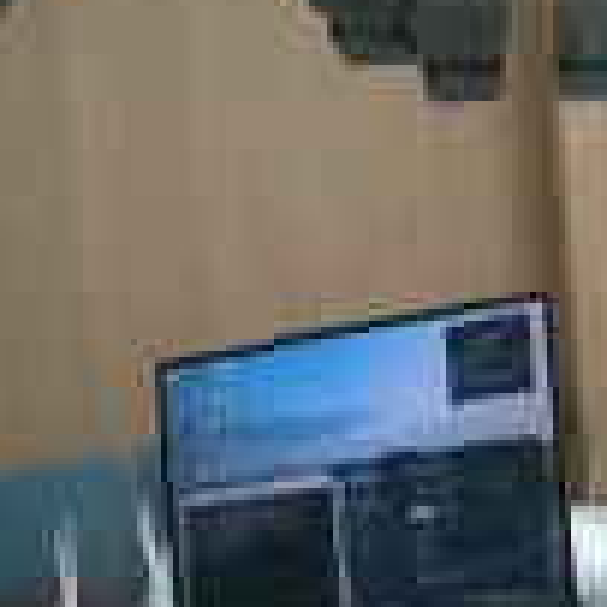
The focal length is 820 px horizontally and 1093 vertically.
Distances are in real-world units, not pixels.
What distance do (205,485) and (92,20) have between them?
201.7 cm

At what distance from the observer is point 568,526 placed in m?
0.998

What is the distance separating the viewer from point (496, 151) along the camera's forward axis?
2.696 meters

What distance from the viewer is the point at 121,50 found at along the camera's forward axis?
2832 mm

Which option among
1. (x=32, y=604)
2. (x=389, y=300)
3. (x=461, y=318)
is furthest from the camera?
(x=389, y=300)

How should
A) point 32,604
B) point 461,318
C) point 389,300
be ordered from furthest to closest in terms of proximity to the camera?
point 389,300, point 32,604, point 461,318

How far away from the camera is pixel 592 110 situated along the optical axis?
2.462m

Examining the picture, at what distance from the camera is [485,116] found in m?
2.696

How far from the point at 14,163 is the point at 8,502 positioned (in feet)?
2.893

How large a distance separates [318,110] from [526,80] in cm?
69.1

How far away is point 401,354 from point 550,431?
206mm

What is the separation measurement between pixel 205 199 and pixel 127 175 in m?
0.268

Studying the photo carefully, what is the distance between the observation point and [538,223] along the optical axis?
2.688m

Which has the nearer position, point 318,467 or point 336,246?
point 318,467

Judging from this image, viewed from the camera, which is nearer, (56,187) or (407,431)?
(407,431)

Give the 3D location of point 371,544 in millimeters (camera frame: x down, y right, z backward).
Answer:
(240, 91, -1060)

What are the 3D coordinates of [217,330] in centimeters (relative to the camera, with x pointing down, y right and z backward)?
(7.3, -28.7, -281.1)

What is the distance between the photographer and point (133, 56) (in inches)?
111.35

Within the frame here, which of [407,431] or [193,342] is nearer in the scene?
[407,431]

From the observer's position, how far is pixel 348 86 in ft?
9.017

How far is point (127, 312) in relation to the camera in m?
2.841

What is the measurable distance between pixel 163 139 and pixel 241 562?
74.16 inches

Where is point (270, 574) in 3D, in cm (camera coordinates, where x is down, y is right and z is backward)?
(27.6, -4.3, -109.2)
